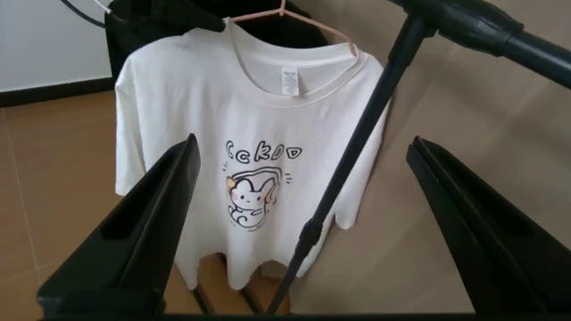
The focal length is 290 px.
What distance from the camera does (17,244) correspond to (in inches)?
41.92

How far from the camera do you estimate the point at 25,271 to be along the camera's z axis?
39.78 inches

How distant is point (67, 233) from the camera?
114.1 cm

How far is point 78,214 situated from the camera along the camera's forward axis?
1.206 m

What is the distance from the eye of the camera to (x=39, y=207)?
1.187m

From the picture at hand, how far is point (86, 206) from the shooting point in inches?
48.82

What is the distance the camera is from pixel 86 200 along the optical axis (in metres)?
1.260

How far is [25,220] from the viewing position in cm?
113.5
